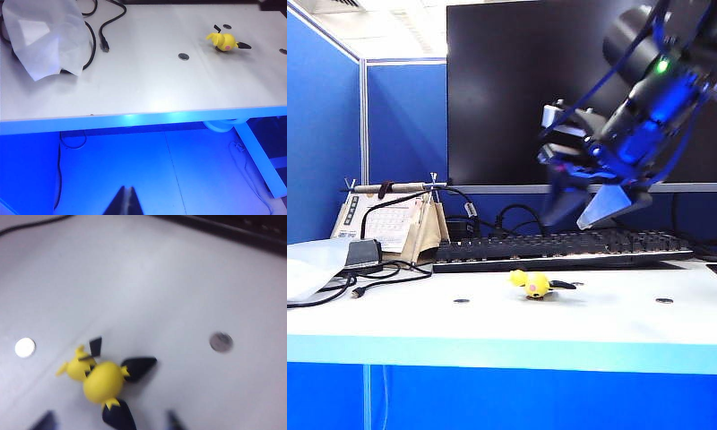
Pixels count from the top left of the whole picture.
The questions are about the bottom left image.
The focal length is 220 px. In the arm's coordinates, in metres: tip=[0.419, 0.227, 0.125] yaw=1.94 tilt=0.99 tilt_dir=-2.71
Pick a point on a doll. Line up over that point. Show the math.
Doll: at (101, 378)
Going straight down, the gripper lands at: (129, 420)
Error right in the picture ≈ -0.021 m
Error up in the picture ≈ 0.028 m
Picture right, in the arm's axes = (cos(yaw), sin(yaw)) = (cos(1.94), sin(1.94)) = (-0.361, 0.933)
Picture up, in the arm's axes = (-sin(yaw), cos(yaw)) = (-0.933, -0.361)
Move = error right · picture right + error up · picture up = -0.021 · (-0.361, 0.933) + 0.028 · (-0.933, -0.361) = (-0.019, -0.030) m
Target = tip + move = (0.419, 0.227) + (-0.019, -0.030) = (0.400, 0.197) m
Distance to move = √((-0.019)² + (-0.030)²) = 0.036 m
Lined up before moving (within 0.02 m)? 0.036 ≥ 0.02, so no
